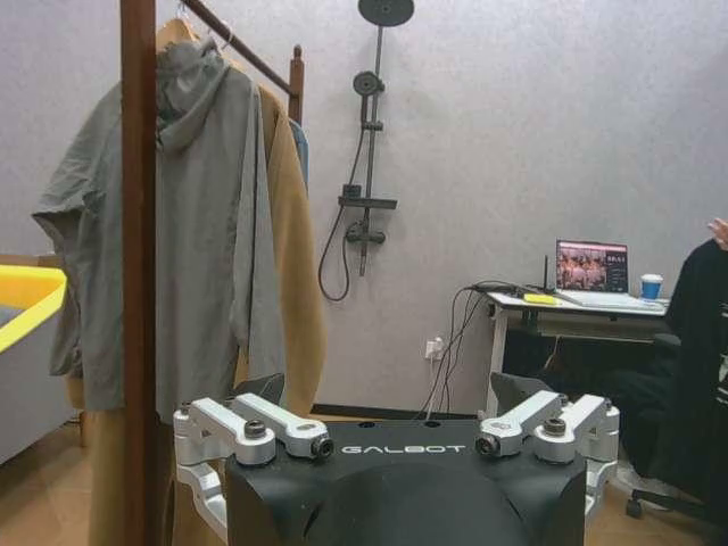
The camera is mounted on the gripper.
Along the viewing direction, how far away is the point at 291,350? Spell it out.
Eighty-three centimetres

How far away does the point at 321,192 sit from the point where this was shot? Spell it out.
Two hundred twenty centimetres

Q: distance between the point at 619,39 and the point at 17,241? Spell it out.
Three hundred thirteen centimetres

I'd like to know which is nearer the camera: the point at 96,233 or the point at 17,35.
The point at 96,233

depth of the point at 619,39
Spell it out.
Two hundred ten centimetres

